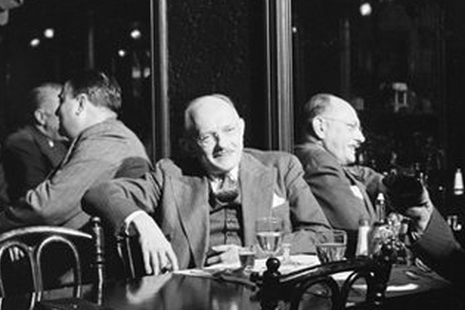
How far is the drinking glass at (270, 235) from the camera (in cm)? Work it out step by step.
Edges: (269, 217), (269, 257)
Actual span ~ 13.9 cm
Span in the image = 257 - 217 = 40 px
Focal length ~ 1160 px
Distance from the camera = focal length * actual span / span in the image = 1160 * 13.9 / 40 = 403.1 cm
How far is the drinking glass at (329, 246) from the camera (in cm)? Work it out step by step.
Edges: (331, 229), (331, 262)
Actual span ~ 11.0 cm
Span in the image = 262 - 229 = 33 px
Distance from the camera = focal length * actual span / span in the image = 1160 * 11.0 / 33 = 386.7 cm
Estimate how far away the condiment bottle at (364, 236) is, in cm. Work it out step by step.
Edges: (365, 219), (362, 257)
Actual span ~ 13.3 cm
Span in the image = sqrt((365 - 362)**2 + (257 - 219)**2) = 38 px
Distance from the camera = focal length * actual span / span in the image = 1160 * 13.3 / 38 = 406.0 cm
